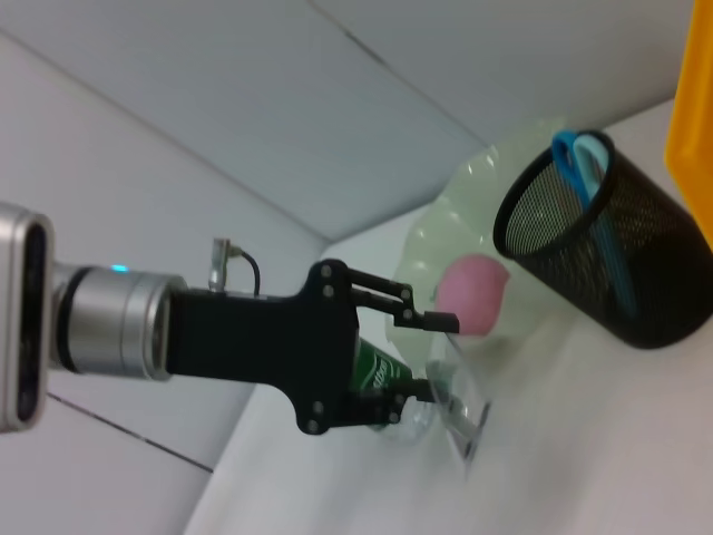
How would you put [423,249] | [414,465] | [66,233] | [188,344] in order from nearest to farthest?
[188,344], [414,465], [423,249], [66,233]

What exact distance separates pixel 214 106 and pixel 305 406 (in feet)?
1.825

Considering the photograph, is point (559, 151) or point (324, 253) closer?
point (559, 151)

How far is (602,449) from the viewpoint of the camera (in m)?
0.379

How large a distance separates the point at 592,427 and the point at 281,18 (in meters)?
0.447

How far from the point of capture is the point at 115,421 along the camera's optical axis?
880mm

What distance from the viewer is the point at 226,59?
0.714 m

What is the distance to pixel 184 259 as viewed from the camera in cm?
93.2

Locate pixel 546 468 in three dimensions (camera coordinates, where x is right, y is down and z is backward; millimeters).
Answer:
(109, 119, -406)

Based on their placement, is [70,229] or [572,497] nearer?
[572,497]

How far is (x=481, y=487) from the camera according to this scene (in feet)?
1.460

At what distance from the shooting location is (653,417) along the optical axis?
36.2 cm

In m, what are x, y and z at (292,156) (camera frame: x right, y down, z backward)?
(-0.089, -0.140, -0.838)

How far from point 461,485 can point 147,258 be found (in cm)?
59.5

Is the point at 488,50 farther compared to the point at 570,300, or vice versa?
the point at 488,50

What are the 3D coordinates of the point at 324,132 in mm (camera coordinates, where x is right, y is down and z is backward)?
(-44, -155, -760)

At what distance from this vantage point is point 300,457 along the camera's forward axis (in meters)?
0.704

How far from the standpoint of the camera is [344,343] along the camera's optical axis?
0.335 metres

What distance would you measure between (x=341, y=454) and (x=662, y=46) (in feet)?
1.412

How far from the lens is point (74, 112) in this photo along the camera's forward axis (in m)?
0.883

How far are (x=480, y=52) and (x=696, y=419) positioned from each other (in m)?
0.338

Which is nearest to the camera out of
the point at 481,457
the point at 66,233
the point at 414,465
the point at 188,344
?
the point at 188,344

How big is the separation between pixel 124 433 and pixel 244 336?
0.631 meters
